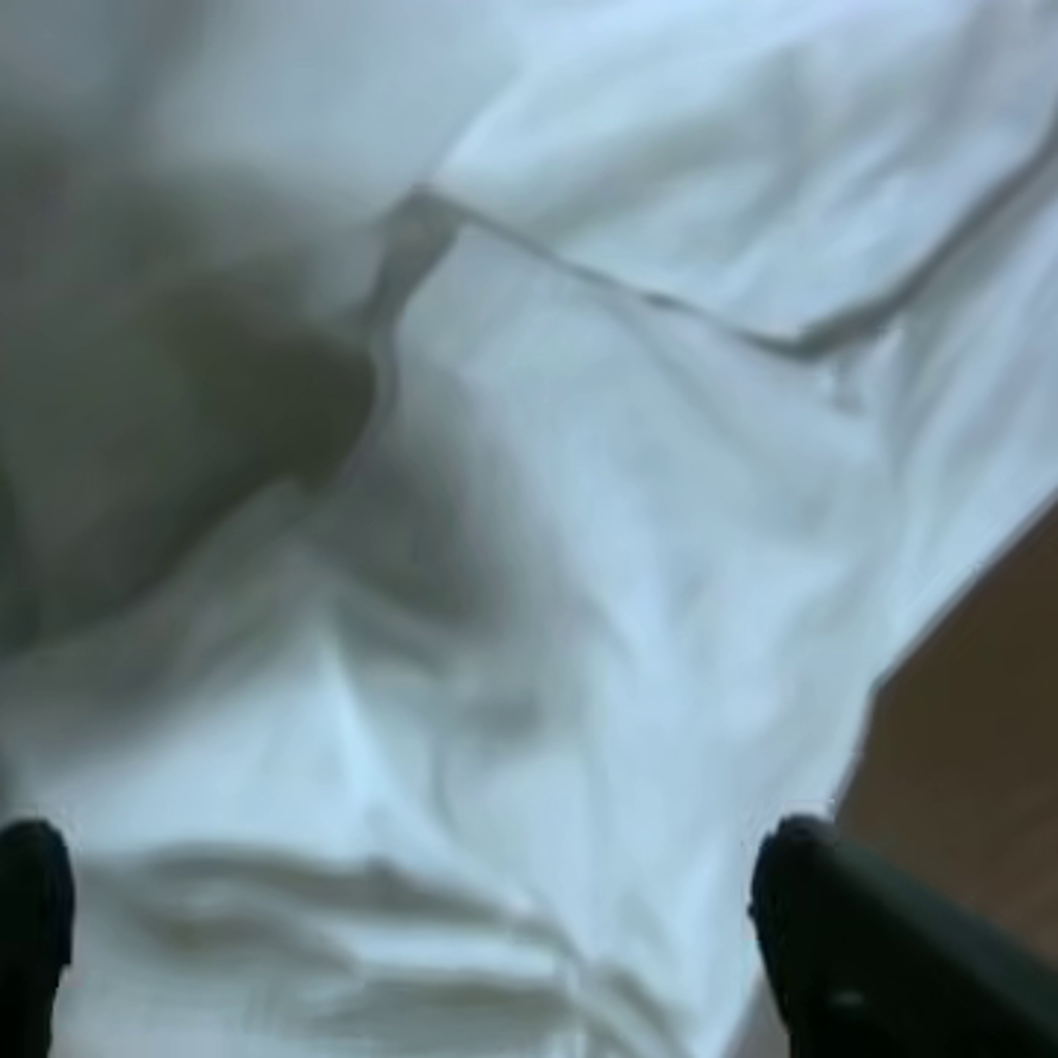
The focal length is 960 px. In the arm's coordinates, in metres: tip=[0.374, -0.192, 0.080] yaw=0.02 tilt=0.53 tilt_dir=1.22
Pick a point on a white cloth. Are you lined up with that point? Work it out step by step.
White cloth: at (374, 401)
Going straight down, the gripper lands at: (317, 726)
Gap right in the image ~ 0.009 m
Gap up in the image ~ 0.061 m
Image right, in the arm's axes = (cos(yaw), sin(yaw)) = (cos(0.02), sin(0.02)) = (1.000, 0.020)
Image up, in the arm's axes = (-sin(yaw), cos(yaw)) = (-0.020, 1.000)
Move = gap right * image right + gap up * image up = 0.009 * (1.000, 0.020) + 0.061 * (-0.020, 1.000) = (0.008, 0.061) m
Target = tip + move = (0.374, -0.192) + (0.008, 0.061) = (0.382, -0.131) m
Length of the move = sqrt(0.008**2 + 0.061**2) = 0.062 m
Lined up (within 0.02 m)? 0.062 >= 0.02, so no
